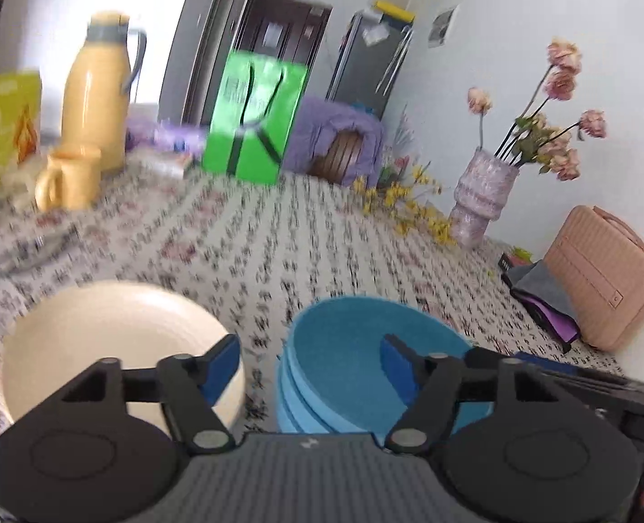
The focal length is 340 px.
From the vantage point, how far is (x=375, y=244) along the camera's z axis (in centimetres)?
65.2

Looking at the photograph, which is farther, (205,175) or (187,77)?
(187,77)

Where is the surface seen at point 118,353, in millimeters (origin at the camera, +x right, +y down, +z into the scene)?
(-189, 87, 266)

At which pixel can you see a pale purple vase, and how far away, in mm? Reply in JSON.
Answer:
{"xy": [480, 204], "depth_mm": 770}

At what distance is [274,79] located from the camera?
0.637m

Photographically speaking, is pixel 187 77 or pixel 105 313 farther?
pixel 187 77

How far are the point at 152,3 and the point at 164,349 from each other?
3128mm

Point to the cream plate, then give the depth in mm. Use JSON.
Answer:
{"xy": [99, 331], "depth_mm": 271}

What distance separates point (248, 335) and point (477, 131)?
162.0 cm

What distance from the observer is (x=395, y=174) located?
230.1 centimetres

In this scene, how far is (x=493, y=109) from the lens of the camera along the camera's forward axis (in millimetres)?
1360

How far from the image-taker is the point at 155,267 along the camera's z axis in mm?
389

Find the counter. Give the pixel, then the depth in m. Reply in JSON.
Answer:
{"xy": [312, 236], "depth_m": 0.598}

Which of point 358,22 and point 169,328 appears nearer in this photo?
point 169,328

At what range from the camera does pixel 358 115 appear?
4.438 feet

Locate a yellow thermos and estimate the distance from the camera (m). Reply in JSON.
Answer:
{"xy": [96, 96], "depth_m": 0.459}

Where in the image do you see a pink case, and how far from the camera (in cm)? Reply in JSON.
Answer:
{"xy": [602, 273], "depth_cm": 56.1}

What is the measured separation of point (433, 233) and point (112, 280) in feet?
2.288

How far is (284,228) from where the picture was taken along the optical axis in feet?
1.949

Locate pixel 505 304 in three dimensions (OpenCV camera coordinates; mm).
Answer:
(376, 89, 617)

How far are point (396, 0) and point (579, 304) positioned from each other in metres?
3.951

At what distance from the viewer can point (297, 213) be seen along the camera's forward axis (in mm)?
663

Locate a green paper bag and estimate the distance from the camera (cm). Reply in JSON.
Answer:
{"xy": [253, 119], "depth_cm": 67.7}
